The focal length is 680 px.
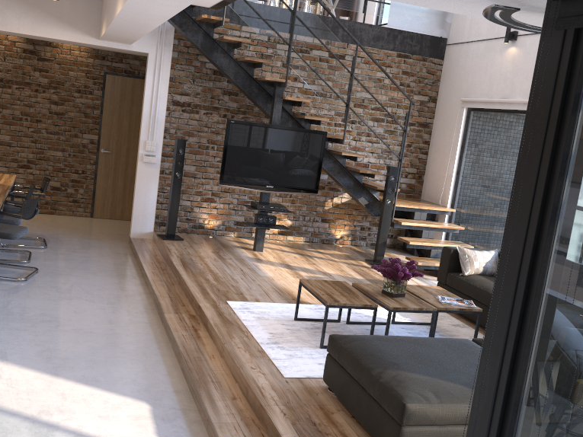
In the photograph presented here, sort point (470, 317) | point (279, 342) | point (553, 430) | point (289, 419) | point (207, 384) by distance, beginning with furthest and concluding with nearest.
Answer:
point (470, 317), point (279, 342), point (207, 384), point (289, 419), point (553, 430)

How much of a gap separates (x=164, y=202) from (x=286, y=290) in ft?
8.72

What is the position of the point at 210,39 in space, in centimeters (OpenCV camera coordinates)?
(-93, -207, 778)

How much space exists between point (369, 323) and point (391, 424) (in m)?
2.32

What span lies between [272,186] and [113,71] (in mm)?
3396

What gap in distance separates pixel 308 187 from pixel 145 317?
9.71 feet

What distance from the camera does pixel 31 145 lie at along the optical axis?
31.0 ft

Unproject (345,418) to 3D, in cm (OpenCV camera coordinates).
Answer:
(30, 112, 379)

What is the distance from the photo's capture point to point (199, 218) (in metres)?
8.59

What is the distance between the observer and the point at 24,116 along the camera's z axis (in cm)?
934

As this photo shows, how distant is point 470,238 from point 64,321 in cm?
516

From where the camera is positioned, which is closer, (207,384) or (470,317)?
(207,384)

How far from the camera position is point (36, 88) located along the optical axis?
9324 mm

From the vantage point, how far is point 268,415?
369 cm

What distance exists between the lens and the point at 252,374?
4.23 metres

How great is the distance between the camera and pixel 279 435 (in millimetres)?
3503

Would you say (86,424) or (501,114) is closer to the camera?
(86,424)

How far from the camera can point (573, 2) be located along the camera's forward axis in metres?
1.77

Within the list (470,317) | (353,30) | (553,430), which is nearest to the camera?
(553,430)

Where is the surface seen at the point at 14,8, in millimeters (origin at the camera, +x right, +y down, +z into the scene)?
(-3101, -2347, 7488)

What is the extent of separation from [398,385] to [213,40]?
5435mm

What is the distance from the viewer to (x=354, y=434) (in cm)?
361

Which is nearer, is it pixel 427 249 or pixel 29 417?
pixel 29 417
